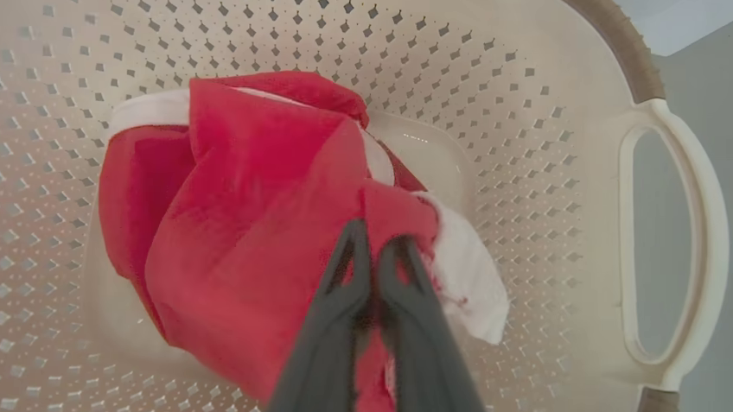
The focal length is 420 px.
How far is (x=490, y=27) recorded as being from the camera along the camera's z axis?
200 mm

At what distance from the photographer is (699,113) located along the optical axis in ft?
1.166

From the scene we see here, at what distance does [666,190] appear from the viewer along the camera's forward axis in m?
0.366

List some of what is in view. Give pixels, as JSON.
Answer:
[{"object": "red garment", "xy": [254, 206]}]

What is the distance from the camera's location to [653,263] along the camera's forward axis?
360 mm

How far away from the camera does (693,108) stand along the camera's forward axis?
0.358 meters

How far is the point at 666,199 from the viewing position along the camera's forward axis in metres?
0.366
